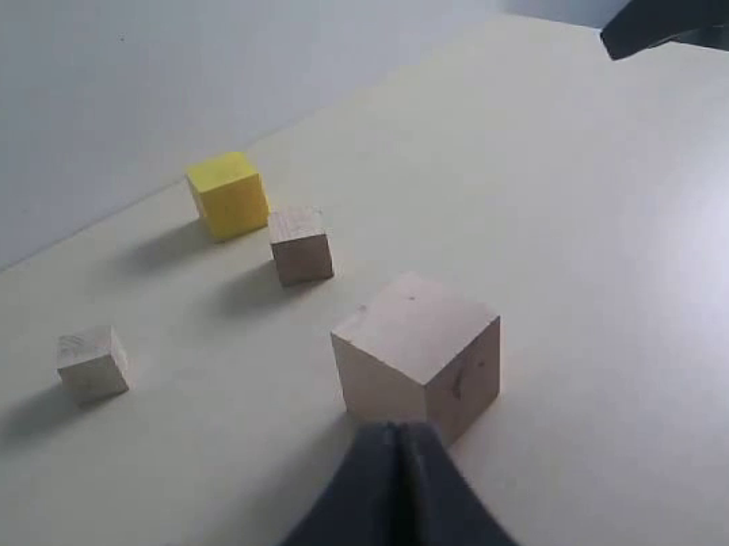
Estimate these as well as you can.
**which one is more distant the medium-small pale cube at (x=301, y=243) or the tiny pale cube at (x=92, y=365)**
The medium-small pale cube

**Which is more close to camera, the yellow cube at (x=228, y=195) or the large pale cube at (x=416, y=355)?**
The large pale cube

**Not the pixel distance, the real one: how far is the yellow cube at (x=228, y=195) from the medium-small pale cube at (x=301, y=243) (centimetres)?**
11.5 centimetres

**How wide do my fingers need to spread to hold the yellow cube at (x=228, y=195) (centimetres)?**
6.9 centimetres

